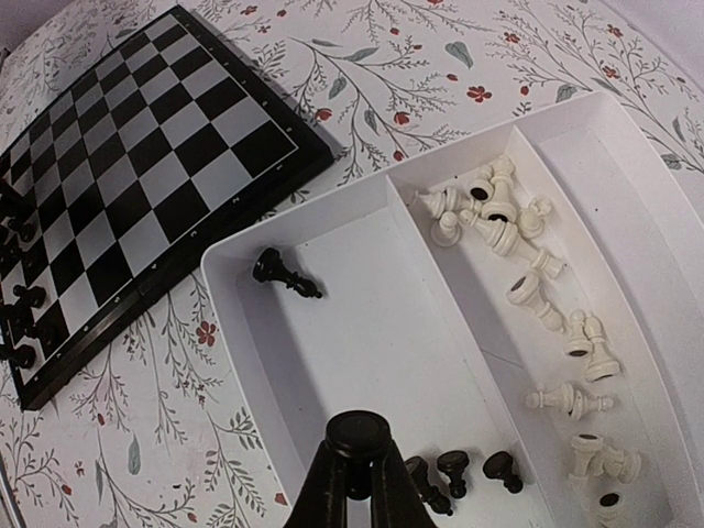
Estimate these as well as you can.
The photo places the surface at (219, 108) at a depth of 9.2 inches.
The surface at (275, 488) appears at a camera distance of 6.7 inches.
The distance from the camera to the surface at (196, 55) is 10.2 inches.
